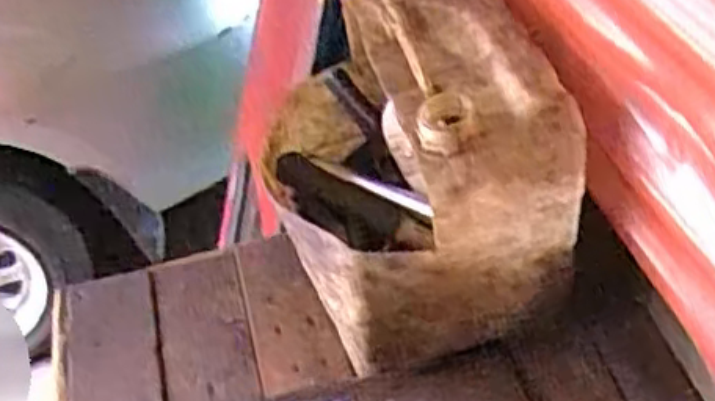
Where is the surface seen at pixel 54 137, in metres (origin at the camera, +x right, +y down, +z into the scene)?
(-0.509, -0.109, 1.646)

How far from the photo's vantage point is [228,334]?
103.9 centimetres

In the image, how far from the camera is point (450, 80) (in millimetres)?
892

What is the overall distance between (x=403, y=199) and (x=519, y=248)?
0.161 meters

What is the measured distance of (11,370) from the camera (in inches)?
70.04

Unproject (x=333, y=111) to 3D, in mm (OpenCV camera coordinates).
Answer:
(-25, -96, 1028)

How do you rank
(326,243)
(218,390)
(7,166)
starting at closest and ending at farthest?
1. (326,243)
2. (218,390)
3. (7,166)

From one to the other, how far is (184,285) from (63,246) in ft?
2.527

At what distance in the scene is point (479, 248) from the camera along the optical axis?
84.8 cm

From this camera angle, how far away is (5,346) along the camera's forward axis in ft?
5.802

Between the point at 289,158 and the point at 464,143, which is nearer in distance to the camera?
the point at 464,143

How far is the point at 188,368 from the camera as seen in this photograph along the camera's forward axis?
995mm

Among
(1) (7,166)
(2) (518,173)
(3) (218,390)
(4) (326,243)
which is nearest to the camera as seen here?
(2) (518,173)

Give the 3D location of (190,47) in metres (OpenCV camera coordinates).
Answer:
(-0.285, -0.264, 1.652)

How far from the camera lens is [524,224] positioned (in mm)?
842

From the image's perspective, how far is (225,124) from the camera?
1.760 metres

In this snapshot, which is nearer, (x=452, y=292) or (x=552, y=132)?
(x=552, y=132)

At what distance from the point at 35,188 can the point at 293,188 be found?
85.9 centimetres

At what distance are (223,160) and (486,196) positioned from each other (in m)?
1.058

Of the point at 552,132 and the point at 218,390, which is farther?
the point at 218,390

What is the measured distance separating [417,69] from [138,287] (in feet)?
1.362

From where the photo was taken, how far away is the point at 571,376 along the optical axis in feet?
3.027

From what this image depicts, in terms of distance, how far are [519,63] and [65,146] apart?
3.371 feet
